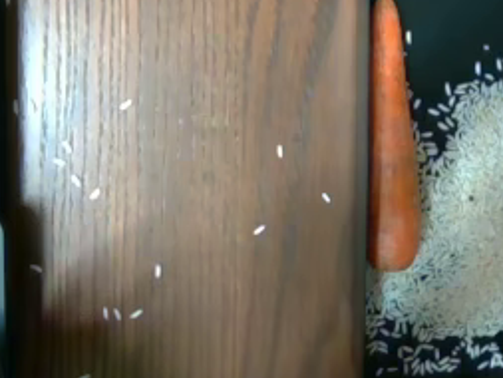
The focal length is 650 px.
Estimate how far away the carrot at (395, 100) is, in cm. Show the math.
Actual span ≈ 12.7 cm
Edges: (394, 269), (397, 9)
Apparent span = sqrt((397 - 394)^2 + (269 - 9)^2) = 260 px
Distance = focal length * actual span / apparent span = 650 * 12.7 / 260 = 31.8 cm
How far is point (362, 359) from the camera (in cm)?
33.7
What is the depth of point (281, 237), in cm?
32.8
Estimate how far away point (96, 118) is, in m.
0.304
